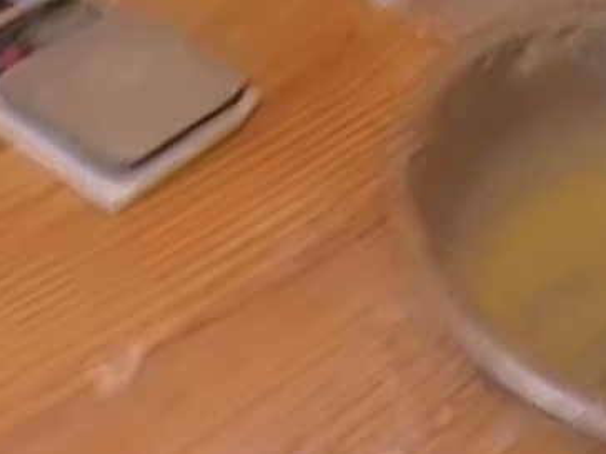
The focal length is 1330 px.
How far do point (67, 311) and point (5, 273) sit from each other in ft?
0.141

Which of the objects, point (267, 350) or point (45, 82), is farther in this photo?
point (45, 82)

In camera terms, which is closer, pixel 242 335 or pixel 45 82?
pixel 242 335

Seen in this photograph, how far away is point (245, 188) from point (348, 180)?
6.2 centimetres

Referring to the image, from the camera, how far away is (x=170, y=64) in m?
0.852

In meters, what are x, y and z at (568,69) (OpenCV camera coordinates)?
(0.163, -0.097, 0.813)

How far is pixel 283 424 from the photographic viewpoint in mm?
707

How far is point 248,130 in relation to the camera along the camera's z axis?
820 mm

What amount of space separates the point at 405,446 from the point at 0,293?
9.35 inches

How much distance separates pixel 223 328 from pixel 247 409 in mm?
51

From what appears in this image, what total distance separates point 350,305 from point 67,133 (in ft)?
0.658

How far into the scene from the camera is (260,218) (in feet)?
2.562

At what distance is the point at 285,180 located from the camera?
0.798 m

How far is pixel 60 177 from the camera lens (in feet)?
2.575

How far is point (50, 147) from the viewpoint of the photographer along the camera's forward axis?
79.4 cm

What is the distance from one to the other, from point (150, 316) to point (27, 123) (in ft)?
0.506

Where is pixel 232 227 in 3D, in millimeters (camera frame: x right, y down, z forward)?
(-41, 0, 777)

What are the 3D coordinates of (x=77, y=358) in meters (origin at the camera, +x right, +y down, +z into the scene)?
(-0.121, 0.071, 0.721)

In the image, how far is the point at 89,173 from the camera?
0.786 metres

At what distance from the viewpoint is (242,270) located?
0.759m
